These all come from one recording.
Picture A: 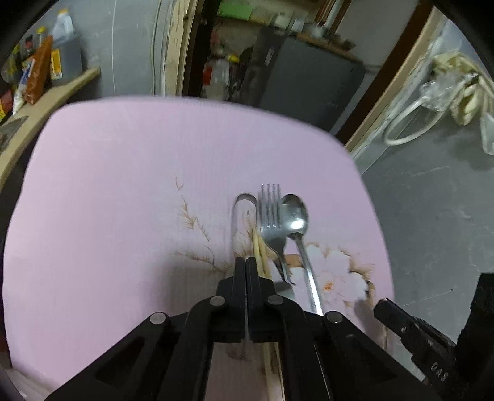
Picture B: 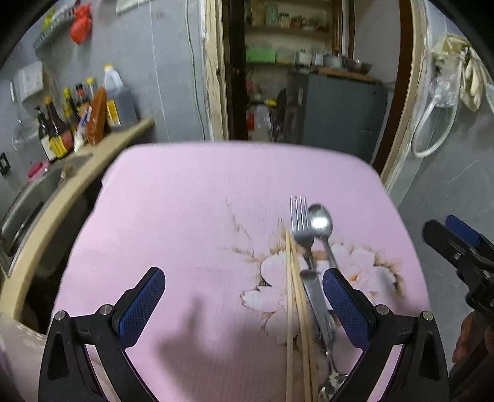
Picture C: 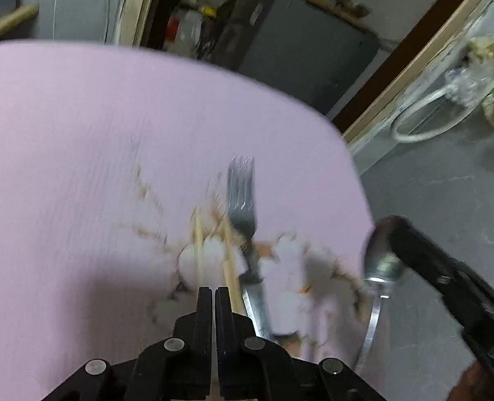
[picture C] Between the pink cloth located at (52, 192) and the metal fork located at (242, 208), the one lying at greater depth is the metal fork.
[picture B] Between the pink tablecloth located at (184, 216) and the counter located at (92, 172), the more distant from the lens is the counter.
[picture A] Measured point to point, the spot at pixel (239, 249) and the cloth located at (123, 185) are 132 mm apart.
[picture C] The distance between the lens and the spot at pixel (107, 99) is 187 mm.
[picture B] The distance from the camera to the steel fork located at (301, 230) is 223 mm.
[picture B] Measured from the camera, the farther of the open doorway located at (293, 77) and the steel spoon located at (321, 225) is the open doorway.
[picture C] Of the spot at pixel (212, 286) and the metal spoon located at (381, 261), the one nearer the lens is the metal spoon located at (381, 261).
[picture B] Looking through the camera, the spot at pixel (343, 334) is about 134 mm away.
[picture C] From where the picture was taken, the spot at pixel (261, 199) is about 220 mm away.
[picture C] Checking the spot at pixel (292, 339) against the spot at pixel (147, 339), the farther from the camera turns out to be the spot at pixel (292, 339).
